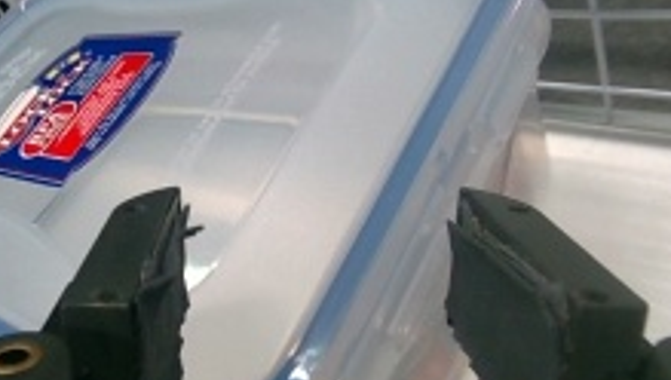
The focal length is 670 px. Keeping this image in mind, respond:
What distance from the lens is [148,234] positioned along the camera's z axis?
0.08 m

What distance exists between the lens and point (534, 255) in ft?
0.27

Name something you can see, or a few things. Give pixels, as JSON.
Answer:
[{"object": "box", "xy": [258, 114]}]

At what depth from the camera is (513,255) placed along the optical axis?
0.08m

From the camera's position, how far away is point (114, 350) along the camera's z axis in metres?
0.07

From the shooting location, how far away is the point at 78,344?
0.218ft

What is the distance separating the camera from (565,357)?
71 millimetres

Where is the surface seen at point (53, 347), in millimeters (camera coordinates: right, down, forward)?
(-28, 16, 62)

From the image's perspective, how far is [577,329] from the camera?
71mm

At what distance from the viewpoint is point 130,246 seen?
79mm
